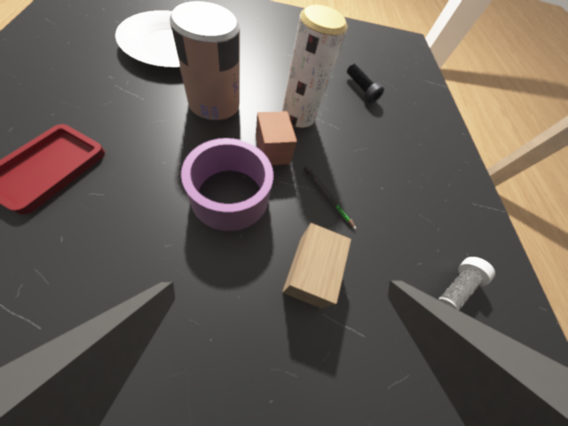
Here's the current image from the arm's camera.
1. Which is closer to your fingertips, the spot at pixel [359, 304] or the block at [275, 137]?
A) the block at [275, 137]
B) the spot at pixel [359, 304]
B)
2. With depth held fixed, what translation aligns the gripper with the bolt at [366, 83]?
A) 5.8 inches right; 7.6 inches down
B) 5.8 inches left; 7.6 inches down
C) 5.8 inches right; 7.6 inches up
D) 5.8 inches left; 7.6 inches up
C)
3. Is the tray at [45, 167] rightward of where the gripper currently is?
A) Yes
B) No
B)
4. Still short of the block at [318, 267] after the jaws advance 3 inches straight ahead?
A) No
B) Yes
B)
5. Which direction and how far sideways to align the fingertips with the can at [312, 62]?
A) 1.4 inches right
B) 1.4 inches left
A)
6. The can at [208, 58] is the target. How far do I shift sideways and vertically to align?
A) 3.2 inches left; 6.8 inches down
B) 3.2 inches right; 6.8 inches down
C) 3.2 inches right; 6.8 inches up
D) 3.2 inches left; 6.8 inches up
D)
